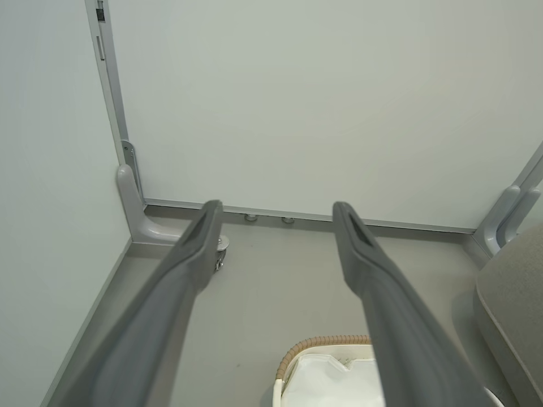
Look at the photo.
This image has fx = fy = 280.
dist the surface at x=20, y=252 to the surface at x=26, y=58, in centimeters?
approx. 21.4 cm
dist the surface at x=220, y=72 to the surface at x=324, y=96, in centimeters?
approx. 21.5 cm
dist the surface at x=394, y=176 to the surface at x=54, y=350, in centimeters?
approx. 74.1 cm
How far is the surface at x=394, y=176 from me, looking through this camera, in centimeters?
approx. 68.5 cm
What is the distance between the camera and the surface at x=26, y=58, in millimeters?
approx. 271 mm
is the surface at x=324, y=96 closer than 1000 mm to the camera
yes
